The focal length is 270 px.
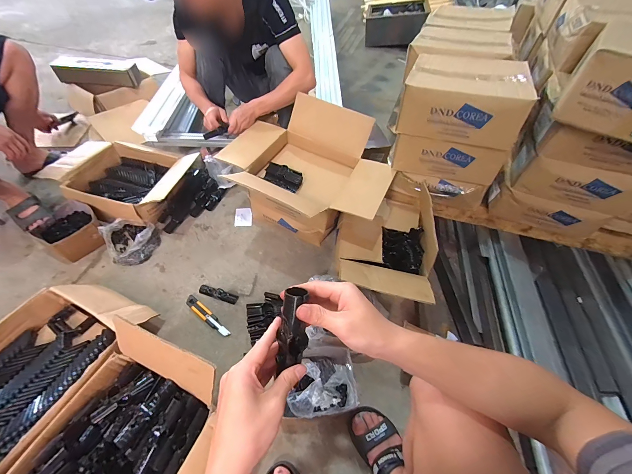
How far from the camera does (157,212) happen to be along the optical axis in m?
1.046

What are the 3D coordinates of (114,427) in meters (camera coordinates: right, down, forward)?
(-0.429, 0.405, 0.580)

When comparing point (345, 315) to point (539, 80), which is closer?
point (345, 315)

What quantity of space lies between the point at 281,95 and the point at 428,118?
55.4 cm

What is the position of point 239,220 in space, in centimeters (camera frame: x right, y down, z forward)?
(-30.6, -6.5, 109.6)

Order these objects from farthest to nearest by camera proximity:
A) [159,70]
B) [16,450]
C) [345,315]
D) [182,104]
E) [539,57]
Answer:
[159,70]
[182,104]
[539,57]
[16,450]
[345,315]

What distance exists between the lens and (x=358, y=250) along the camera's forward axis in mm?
878

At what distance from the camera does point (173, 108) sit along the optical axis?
1.216m

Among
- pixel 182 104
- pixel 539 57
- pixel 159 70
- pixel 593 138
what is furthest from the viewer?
pixel 159 70

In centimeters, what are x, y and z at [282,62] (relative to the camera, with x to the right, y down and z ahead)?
(-12.2, -63.1, 98.8)

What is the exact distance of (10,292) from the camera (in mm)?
889

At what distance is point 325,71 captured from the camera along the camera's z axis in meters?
1.478

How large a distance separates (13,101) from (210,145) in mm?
686

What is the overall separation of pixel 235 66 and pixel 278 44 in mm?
226

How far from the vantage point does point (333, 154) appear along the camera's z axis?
1.007 metres

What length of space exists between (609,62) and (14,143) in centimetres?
162.8

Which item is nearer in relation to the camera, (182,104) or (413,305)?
(413,305)

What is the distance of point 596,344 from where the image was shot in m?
0.829

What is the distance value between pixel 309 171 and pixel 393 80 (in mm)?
1291

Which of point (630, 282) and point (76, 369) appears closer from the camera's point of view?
point (76, 369)

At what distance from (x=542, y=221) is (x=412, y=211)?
0.407 m

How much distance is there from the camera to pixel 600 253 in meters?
0.992

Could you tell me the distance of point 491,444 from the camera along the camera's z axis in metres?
0.349
